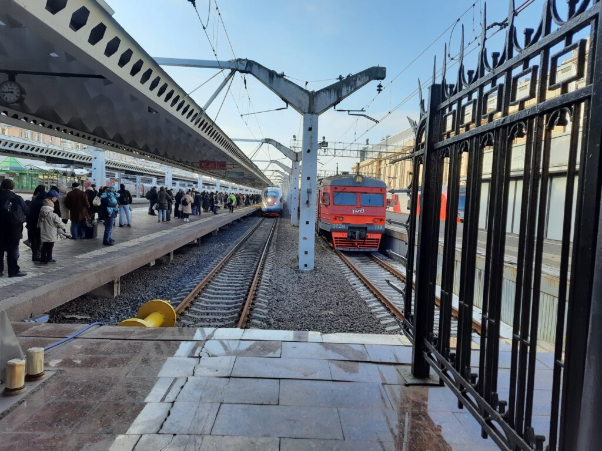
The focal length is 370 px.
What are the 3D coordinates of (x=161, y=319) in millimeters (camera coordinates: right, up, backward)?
(-1827, -1240, -4902)

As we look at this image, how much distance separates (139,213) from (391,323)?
65.3 feet

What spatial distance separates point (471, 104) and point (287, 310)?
5205 mm

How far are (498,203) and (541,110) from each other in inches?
20.9

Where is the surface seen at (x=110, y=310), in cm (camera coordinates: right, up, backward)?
(-350, -156, -686)

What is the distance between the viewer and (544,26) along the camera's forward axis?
1.76 meters

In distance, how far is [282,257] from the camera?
1273 centimetres

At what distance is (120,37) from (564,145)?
39.9ft

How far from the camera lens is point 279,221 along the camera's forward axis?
31.5 metres

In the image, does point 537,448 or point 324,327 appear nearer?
point 537,448

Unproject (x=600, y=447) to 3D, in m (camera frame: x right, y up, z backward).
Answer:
(1.11, -0.82, -1.39)

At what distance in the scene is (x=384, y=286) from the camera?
937cm

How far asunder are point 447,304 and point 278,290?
233 inches

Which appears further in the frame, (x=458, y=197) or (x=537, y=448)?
(x=458, y=197)

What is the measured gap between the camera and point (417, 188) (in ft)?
11.3

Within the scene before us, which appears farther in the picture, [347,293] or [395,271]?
[395,271]

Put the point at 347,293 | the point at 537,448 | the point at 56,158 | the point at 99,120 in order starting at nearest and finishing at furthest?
the point at 537,448
the point at 347,293
the point at 99,120
the point at 56,158

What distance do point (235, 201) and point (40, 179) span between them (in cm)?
1509

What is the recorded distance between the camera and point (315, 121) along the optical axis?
10.7 metres

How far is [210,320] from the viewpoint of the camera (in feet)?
20.9

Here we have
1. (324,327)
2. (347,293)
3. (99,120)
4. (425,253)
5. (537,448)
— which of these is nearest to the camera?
(537,448)

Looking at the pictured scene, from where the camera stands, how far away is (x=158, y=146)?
15.8m

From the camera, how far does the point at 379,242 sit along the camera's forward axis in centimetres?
1453
